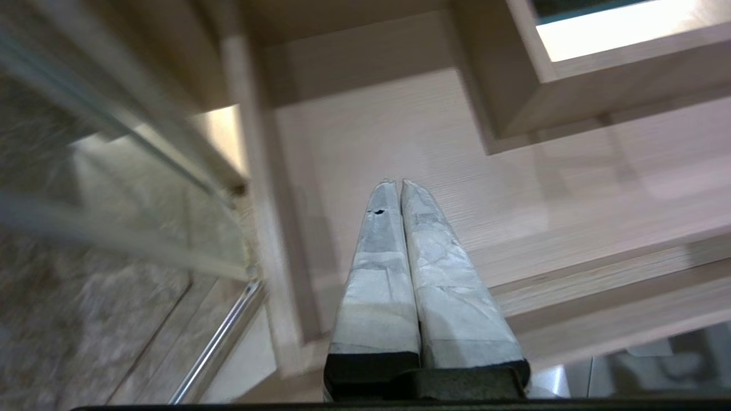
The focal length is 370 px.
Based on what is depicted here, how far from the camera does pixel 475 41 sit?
430 millimetres

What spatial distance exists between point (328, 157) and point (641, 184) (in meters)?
0.36

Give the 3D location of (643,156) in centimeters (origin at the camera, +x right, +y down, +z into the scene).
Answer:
(31.5, -6.4, 42.0)

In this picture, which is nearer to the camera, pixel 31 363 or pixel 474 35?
pixel 474 35

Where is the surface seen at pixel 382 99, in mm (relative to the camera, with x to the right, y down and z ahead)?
(20, -138, 452)

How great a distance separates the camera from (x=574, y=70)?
32.6cm

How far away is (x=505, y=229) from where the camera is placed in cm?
41.1

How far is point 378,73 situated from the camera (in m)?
0.46

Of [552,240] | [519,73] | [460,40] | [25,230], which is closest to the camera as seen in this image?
[519,73]

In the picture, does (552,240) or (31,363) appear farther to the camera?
(31,363)

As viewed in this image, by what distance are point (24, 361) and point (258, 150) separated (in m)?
0.62

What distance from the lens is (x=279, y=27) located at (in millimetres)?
447

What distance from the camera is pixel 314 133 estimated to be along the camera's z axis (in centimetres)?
44.4

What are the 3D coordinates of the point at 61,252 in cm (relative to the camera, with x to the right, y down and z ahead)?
(-53.8, 7.0, 65.5)

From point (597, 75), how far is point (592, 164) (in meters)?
0.12

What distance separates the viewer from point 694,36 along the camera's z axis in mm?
318

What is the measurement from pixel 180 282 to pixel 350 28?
19.33 inches

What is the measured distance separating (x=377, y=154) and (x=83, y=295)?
57.4cm

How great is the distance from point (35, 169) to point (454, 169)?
2.544ft

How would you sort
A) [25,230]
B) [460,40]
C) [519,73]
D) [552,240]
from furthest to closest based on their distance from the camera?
[25,230] → [460,40] → [552,240] → [519,73]

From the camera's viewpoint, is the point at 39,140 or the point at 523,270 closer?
the point at 523,270

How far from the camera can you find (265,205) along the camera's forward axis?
321 mm

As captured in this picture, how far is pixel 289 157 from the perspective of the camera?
43.8 cm
